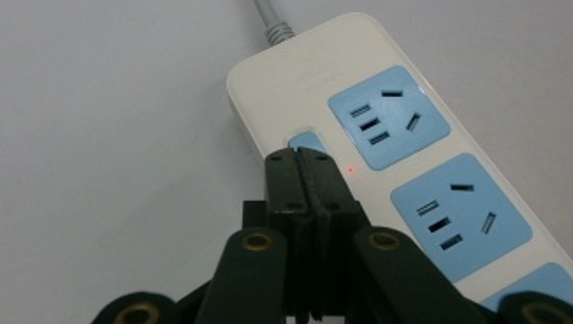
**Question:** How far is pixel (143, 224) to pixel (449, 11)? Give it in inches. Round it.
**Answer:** roughly 7 inches

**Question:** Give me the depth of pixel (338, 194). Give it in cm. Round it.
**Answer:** roughly 9 centimeters

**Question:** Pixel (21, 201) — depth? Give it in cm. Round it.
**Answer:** roughly 17 centimeters

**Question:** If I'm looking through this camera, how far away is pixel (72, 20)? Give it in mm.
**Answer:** roughly 206 millimeters

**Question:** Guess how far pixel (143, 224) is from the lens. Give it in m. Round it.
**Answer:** roughly 0.16 meters

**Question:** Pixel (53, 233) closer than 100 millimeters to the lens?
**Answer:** no

